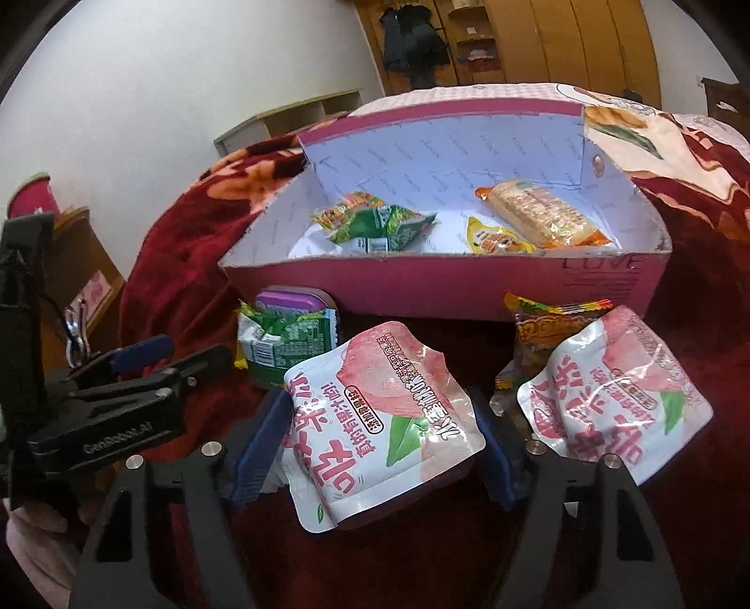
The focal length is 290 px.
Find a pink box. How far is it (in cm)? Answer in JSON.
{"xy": [425, 157], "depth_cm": 23.9}
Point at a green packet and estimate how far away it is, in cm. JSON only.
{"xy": [389, 227], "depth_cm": 18.7}
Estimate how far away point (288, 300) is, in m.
0.160
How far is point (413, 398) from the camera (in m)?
0.100
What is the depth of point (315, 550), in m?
0.089
